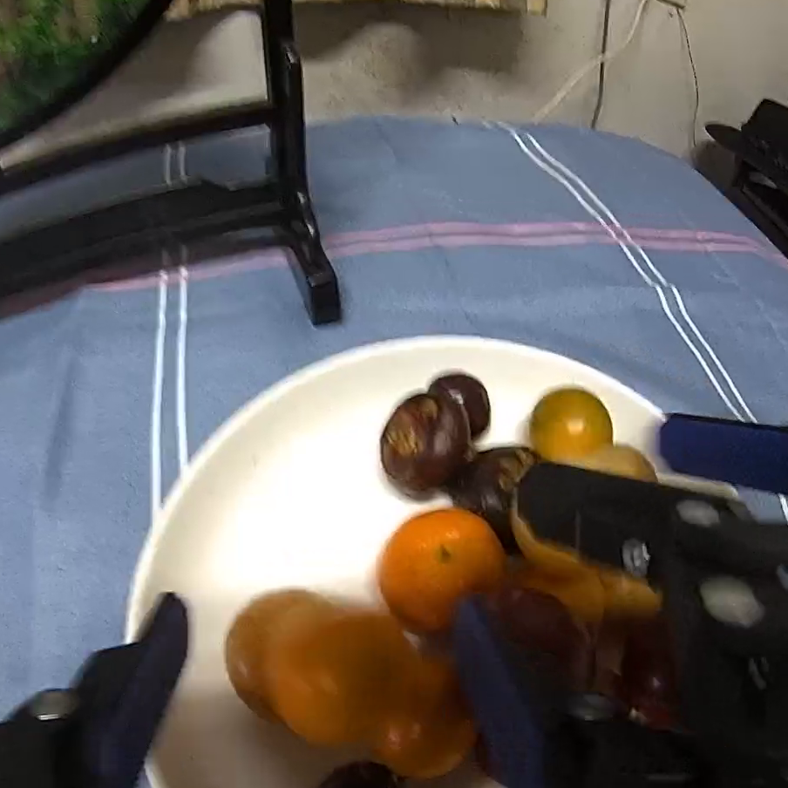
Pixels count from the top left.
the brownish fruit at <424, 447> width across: 0.039 metres
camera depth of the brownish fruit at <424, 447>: 0.198 metres
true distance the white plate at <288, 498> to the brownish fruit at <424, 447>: 0.058 metres
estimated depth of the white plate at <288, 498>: 0.214 metres
